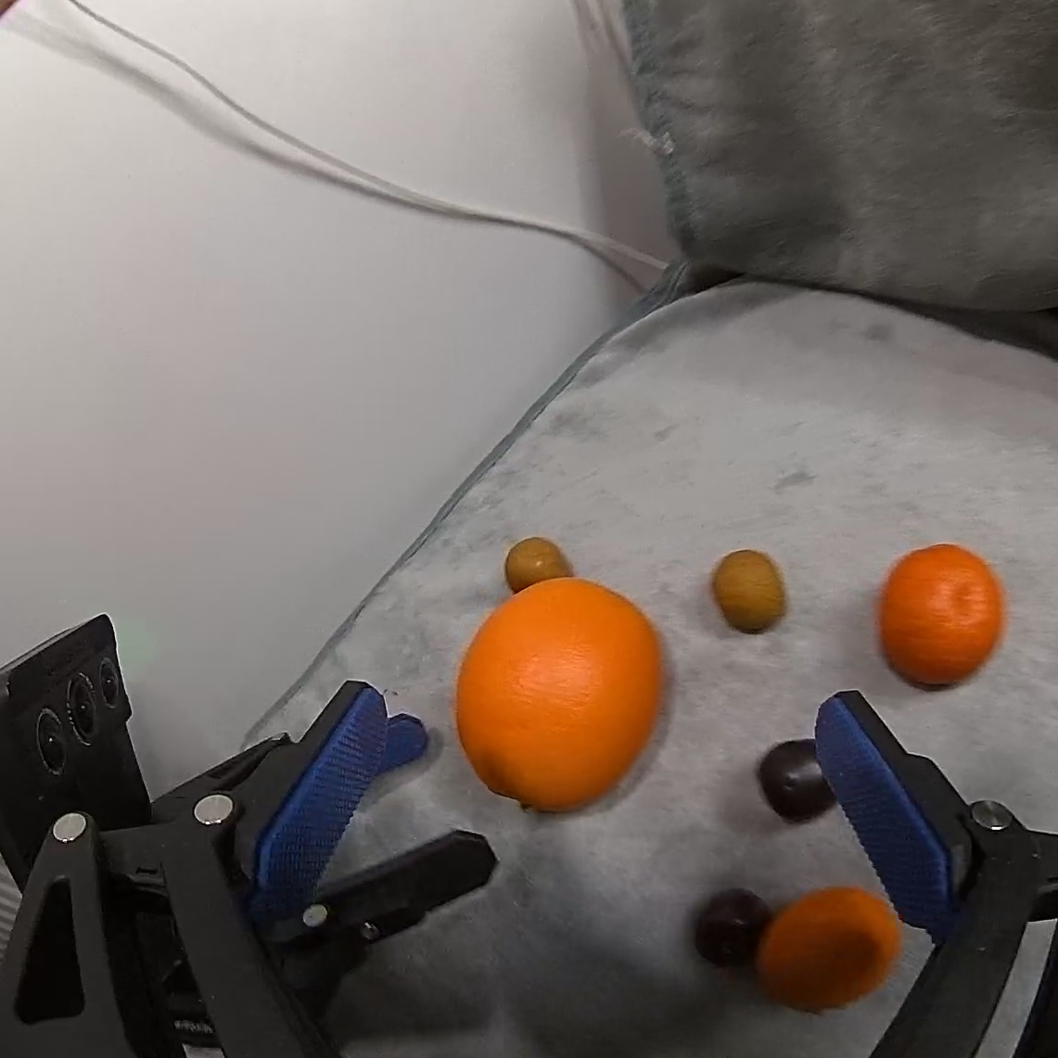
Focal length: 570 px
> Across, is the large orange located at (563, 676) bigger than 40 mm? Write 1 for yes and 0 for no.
1
